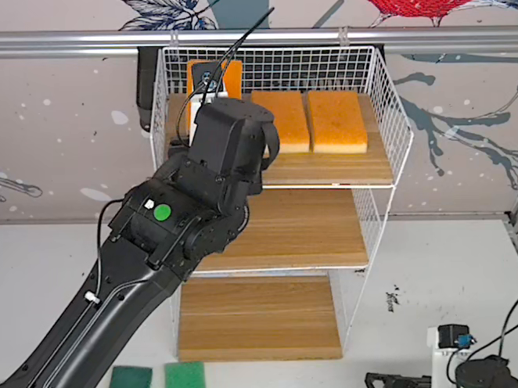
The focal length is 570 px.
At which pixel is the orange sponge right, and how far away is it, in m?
(337, 124), 0.745 m
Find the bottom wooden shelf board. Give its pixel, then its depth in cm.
(221, 319), 105.9 cm
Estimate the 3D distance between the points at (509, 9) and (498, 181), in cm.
38.1
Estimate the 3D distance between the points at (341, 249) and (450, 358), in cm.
22.7
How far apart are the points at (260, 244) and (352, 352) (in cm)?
30.7
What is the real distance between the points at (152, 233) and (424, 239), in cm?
87.4
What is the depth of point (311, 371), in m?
1.000
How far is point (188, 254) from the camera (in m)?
0.488
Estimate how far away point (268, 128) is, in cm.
50.7
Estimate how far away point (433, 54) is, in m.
1.004
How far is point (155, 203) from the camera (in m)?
0.488
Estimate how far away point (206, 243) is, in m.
0.496
